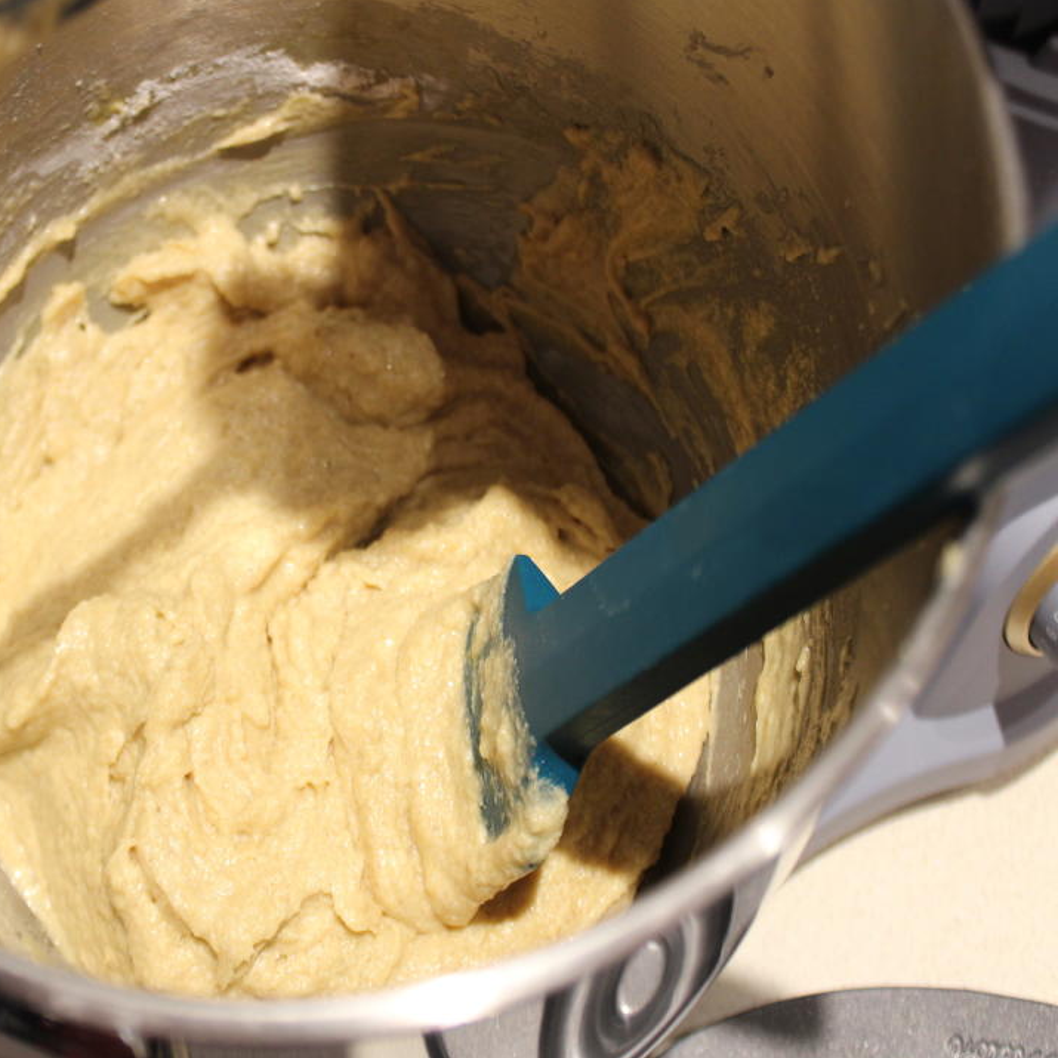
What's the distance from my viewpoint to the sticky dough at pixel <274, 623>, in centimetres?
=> ~33.8cm.
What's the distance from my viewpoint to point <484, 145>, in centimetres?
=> ~33.9cm.
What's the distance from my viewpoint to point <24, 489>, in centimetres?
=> ~35.3cm.
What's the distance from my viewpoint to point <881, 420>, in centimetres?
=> ~22.4cm.
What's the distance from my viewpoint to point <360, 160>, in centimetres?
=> ~35.0cm.
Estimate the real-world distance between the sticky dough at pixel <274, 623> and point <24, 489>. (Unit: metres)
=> ~0.059m.
